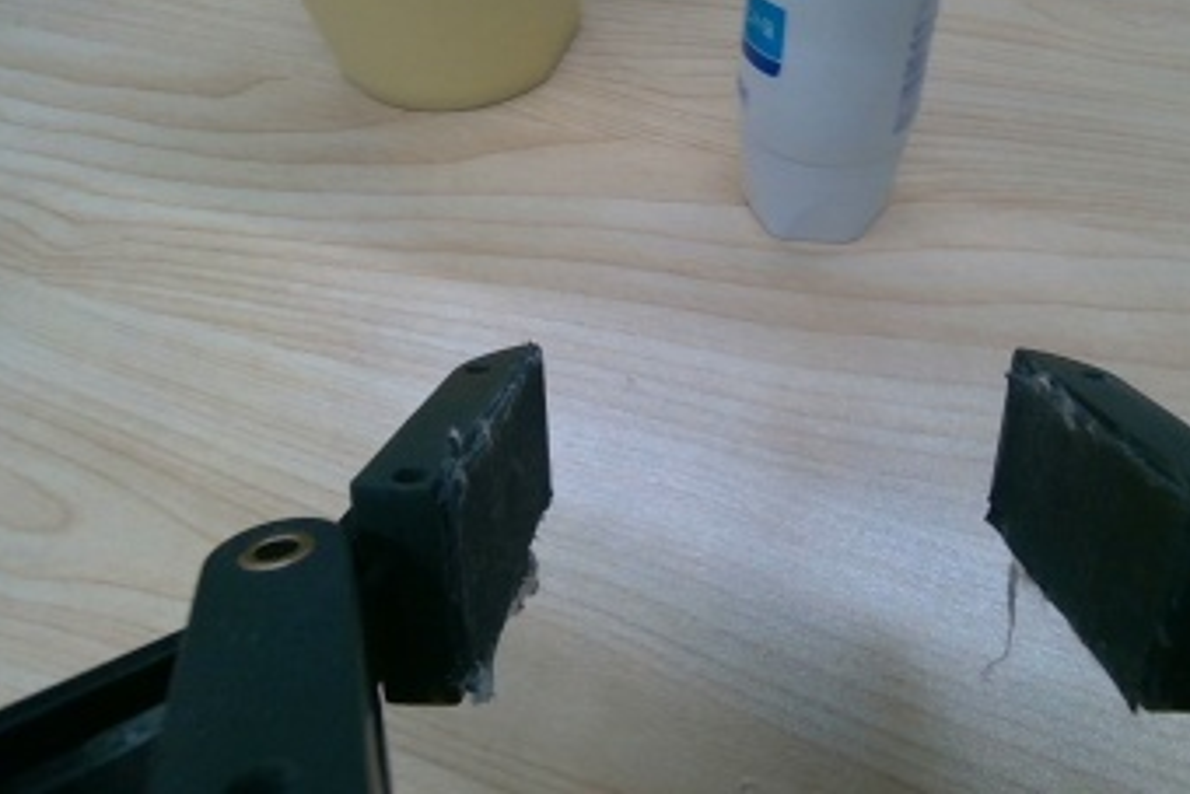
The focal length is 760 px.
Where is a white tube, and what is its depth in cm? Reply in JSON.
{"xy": [841, 8], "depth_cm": 12.9}
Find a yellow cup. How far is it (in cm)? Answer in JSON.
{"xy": [446, 26], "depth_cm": 18.8}
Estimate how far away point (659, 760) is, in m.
0.120
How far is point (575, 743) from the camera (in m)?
0.121
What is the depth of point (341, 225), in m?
0.187
